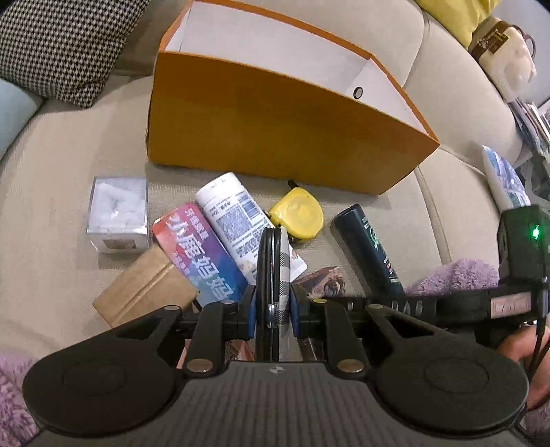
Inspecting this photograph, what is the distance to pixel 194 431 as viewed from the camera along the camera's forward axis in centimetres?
3.6

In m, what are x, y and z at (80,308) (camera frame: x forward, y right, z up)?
(0.136, -0.145, -0.059)

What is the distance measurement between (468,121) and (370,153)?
1.776ft

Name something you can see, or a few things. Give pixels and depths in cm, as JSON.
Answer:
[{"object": "flat plaid case", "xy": [282, 275], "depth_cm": 13.0}, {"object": "beige sofa", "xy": [69, 275], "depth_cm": 14.2}]

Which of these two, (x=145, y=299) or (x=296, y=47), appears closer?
(x=145, y=299)

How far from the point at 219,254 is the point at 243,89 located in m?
0.124

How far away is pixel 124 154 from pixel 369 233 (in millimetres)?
263

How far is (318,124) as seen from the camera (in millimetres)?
204

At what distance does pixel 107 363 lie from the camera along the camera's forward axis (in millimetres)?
50

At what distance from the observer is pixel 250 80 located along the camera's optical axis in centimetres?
15.8

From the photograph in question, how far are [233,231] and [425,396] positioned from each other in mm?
165

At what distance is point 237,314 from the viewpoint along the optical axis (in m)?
0.097

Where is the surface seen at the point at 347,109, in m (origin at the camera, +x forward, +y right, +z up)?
(0.189, 0.058, 0.100)

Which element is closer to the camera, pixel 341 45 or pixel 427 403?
pixel 427 403

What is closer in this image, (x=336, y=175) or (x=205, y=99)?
(x=205, y=99)

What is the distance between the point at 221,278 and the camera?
0.176m

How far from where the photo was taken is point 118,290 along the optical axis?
117mm

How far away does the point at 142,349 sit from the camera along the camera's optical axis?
0.059 metres
